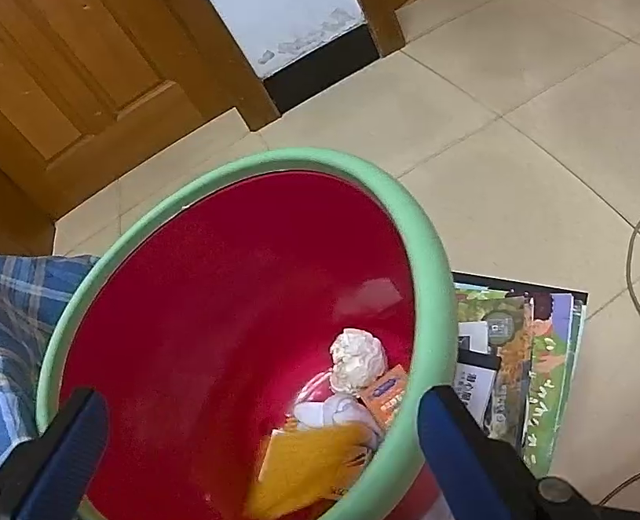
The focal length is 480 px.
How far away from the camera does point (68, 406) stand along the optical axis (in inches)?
3.73

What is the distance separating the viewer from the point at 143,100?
1386mm

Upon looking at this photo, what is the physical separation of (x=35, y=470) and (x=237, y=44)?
4.139 feet

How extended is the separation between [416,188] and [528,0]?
2.867ft

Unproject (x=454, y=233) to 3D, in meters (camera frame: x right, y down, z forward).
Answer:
(0.253, -0.049, 0.881)

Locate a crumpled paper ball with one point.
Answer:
(358, 357)

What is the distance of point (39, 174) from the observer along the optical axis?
1410 mm

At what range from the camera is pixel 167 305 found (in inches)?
13.46

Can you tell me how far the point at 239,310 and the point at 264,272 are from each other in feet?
0.14

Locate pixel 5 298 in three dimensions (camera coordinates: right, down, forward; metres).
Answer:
(-0.305, 0.038, 0.399)

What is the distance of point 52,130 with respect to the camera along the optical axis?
4.385 feet

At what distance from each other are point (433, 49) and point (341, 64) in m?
0.27

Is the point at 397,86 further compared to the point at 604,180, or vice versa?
the point at 397,86

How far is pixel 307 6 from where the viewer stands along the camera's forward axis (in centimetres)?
117.4

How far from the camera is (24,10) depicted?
1.06 metres

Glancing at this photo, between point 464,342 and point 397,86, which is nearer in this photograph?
point 464,342

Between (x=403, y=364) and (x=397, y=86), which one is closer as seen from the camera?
(x=403, y=364)

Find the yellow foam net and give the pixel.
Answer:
(307, 466)

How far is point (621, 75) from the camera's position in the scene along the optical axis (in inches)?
37.05
